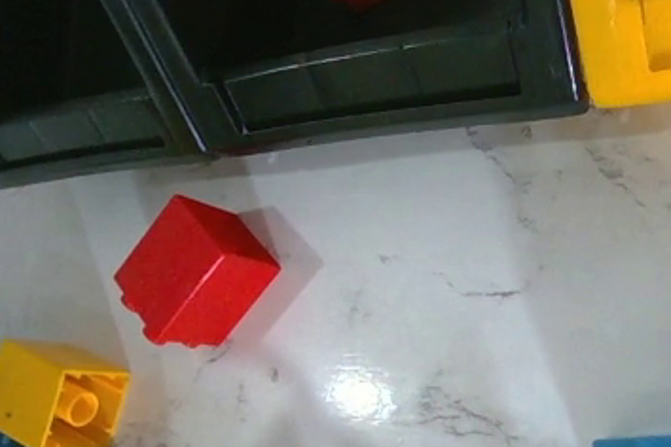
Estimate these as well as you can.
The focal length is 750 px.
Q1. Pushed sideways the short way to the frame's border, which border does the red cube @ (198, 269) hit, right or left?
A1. left

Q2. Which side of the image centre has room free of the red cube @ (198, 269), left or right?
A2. right

